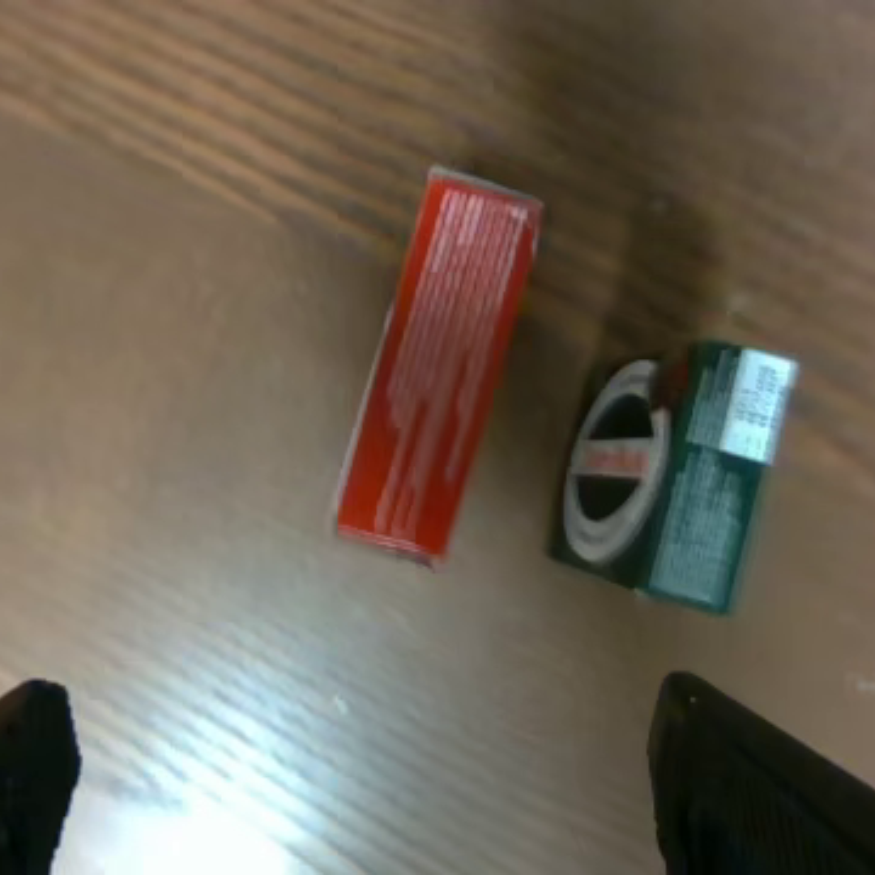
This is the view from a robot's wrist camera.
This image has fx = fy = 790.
If the dark green box located at (674, 441) were pushed to the left in the image, would it end up nearer the photo's centre?
=> yes
Suppose the dark green box located at (674, 441) gets flicked horizontally so it crosses the whole picture before leaving. Does it go left or right?
=> left
